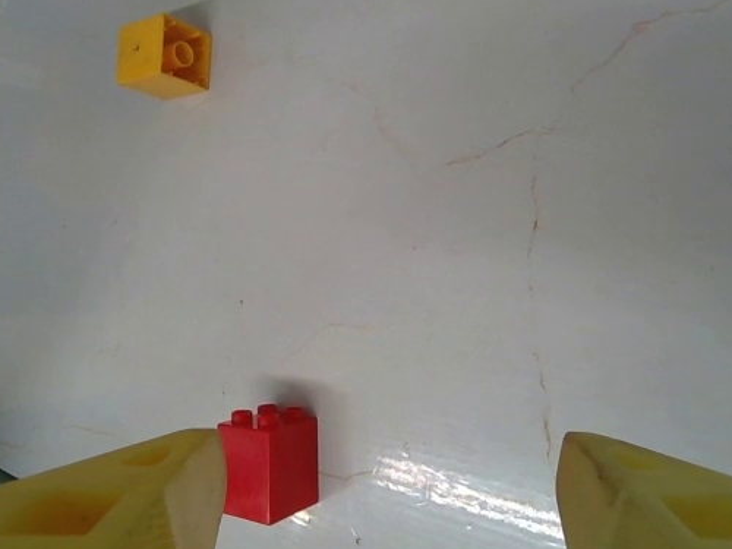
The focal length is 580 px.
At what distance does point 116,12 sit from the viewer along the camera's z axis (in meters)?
0.367

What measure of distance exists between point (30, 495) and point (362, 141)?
0.206 metres

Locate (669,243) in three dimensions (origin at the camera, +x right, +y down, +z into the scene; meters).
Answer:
(0.099, -0.010, 0.184)

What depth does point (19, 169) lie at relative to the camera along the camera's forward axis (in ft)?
1.414

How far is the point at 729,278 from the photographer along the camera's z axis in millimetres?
174

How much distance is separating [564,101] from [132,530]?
0.635ft

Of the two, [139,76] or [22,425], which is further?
[22,425]

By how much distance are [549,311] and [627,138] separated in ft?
0.216

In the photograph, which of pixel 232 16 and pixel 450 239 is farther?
pixel 232 16

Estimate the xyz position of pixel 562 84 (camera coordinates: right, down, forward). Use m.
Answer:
(0.072, -0.070, 0.205)

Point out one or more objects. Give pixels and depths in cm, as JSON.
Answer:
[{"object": "red brick", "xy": [270, 463], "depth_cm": 24.0}]

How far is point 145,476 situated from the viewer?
0.076 meters

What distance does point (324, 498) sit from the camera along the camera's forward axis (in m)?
0.262

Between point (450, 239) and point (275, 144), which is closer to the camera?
point (450, 239)

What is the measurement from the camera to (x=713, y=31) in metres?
0.178

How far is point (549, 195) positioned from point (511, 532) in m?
0.125

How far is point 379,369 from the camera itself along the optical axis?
24.7cm

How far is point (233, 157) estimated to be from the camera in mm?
301
